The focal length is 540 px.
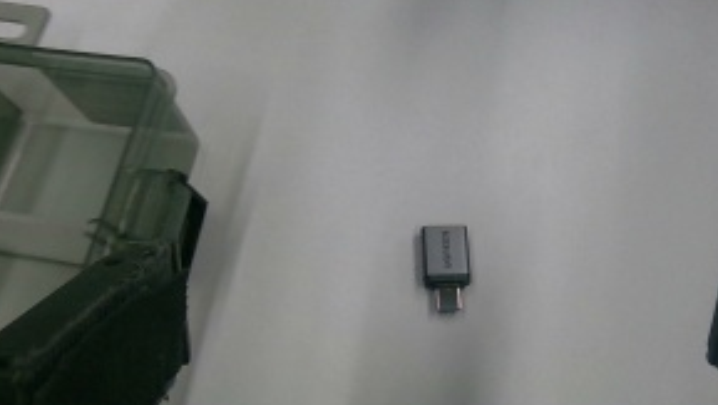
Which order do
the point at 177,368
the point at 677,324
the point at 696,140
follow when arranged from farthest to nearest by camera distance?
the point at 696,140 > the point at 677,324 > the point at 177,368

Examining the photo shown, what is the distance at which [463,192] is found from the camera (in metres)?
0.18

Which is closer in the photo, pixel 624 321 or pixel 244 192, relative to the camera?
pixel 624 321

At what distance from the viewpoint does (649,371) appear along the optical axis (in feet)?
0.51

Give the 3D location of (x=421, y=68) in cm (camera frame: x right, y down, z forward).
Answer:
(2.3, -4.9, 19.9)

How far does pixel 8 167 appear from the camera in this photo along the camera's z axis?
0.622 ft

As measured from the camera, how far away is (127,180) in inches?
5.72

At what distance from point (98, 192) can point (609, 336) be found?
0.17 m

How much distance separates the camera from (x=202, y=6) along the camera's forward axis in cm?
21.5

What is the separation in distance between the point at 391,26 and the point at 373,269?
9.5 centimetres

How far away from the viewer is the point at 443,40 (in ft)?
0.67

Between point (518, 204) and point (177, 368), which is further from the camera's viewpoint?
point (518, 204)

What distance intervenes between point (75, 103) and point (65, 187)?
0.03 metres

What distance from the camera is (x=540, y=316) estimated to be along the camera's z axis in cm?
16.3

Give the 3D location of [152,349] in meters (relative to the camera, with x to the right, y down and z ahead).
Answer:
(-0.029, 0.021, 0.078)

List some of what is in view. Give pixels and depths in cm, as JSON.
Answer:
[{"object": "small grey USB adapter", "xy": [445, 262], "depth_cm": 16.3}]

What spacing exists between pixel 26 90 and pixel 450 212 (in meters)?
0.14

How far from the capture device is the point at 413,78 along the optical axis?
198 mm
